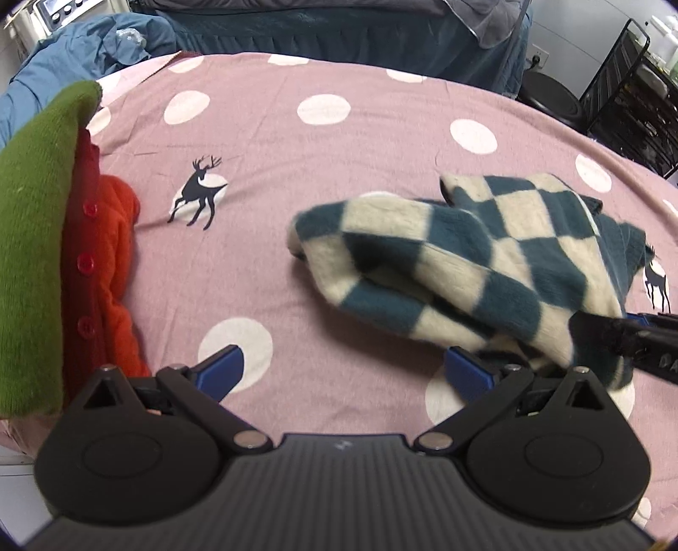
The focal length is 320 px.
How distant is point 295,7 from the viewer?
25.20 inches

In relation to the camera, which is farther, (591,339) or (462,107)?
(462,107)

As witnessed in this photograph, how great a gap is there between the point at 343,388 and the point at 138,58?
69.5 centimetres

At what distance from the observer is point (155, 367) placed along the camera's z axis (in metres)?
0.246

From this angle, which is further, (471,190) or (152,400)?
(471,190)

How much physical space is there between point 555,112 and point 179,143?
1.029 metres

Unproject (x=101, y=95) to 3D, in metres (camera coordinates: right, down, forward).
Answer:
(-0.224, -0.166, 0.195)

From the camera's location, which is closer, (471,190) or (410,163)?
(471,190)

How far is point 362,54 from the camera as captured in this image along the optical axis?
0.723 m

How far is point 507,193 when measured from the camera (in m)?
0.235

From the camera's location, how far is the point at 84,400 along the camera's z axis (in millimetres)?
61

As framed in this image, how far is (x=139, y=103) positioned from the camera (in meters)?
0.357

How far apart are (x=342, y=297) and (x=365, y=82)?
0.353 metres

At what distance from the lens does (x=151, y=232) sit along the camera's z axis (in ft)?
0.962

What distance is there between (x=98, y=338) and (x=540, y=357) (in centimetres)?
31.9

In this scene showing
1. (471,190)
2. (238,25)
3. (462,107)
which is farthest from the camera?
(238,25)

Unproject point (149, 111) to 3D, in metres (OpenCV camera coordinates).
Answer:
(-0.278, -0.235, 0.352)

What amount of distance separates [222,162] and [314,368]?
247mm

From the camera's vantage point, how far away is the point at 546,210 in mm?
216

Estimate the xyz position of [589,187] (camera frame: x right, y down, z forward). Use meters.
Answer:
(0.346, -0.118, 0.324)

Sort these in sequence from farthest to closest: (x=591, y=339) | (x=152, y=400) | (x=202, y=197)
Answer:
(x=202, y=197) → (x=591, y=339) → (x=152, y=400)

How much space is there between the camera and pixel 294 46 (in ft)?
2.568

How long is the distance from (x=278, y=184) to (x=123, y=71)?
0.443 meters
